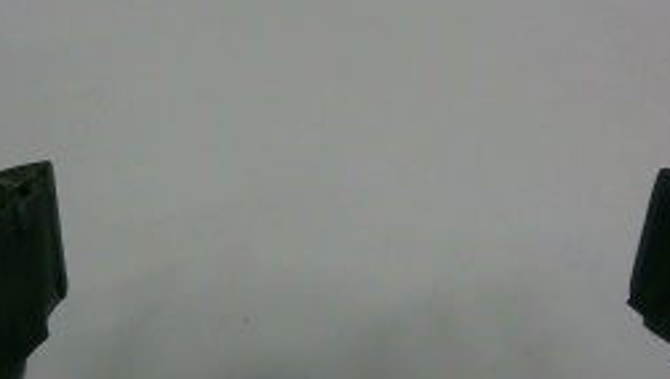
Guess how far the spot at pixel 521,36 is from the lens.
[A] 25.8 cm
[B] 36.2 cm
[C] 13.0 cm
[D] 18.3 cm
[A] 25.8 cm
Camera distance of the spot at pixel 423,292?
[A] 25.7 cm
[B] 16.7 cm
[B] 16.7 cm
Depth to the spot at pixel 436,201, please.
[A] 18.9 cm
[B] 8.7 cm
[A] 18.9 cm
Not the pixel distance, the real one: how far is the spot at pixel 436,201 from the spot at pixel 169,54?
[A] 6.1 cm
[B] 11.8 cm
[B] 11.8 cm
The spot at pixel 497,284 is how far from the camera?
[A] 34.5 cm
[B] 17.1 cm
[B] 17.1 cm
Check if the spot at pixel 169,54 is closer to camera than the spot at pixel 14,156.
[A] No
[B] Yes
[A] No
